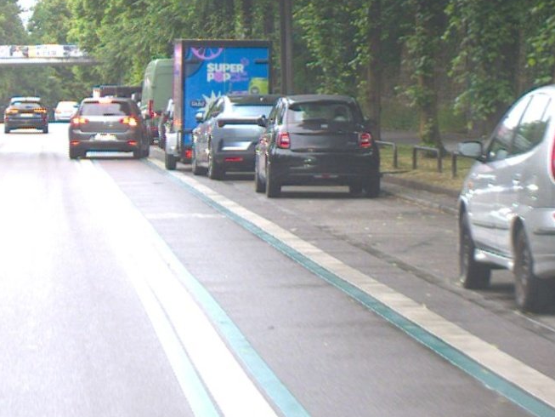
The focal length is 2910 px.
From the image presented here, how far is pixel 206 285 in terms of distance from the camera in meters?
23.3

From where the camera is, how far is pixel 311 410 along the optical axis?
14.4 meters

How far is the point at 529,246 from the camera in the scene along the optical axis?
20850mm

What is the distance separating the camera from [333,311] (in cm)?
2110

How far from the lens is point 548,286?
20.5 meters

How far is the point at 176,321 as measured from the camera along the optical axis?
1957 cm

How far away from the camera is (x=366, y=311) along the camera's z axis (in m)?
20.6
